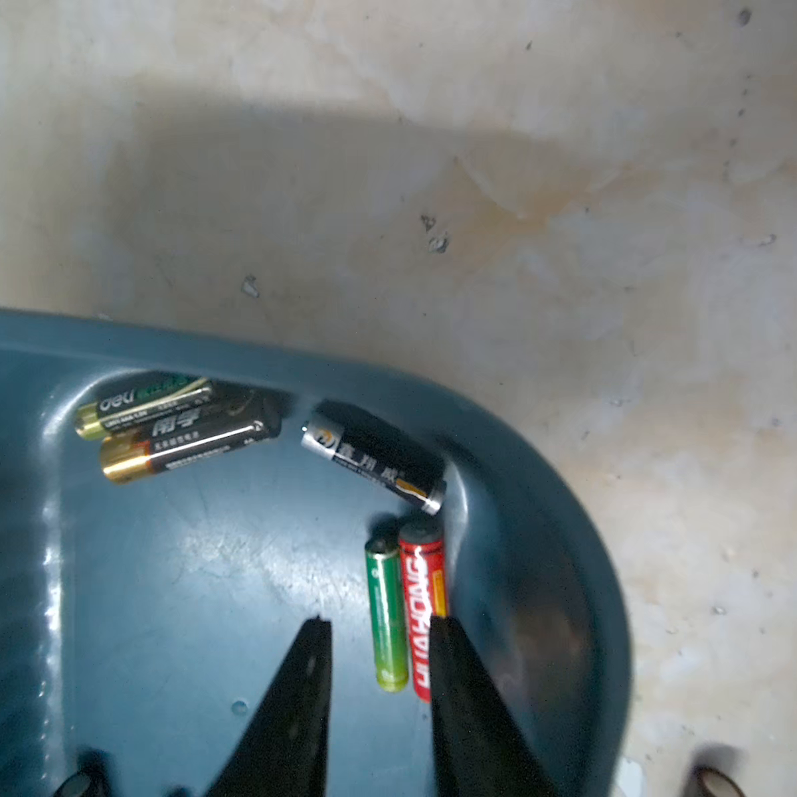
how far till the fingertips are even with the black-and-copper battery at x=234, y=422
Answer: I'd say 43 mm.
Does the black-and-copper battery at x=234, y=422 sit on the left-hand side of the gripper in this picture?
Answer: Yes
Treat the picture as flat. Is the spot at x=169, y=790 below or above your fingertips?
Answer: The spot at x=169, y=790 appears below the fingertips in the picture.
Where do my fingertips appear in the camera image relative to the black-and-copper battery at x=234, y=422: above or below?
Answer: In the camera image, the fingertips are below the black-and-copper battery at x=234, y=422.
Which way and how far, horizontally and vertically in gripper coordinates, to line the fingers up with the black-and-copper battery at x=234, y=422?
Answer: Go 39 mm to the left and 27 mm up.
